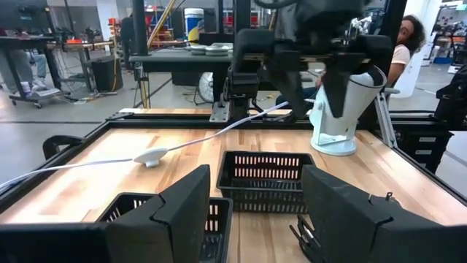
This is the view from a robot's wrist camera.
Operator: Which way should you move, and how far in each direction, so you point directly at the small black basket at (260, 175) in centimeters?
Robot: Right by 3cm; down by 17cm
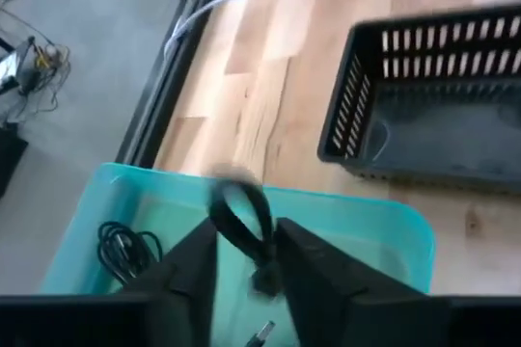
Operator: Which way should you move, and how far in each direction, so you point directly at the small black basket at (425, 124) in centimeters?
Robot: Right by 13cm; up by 1cm
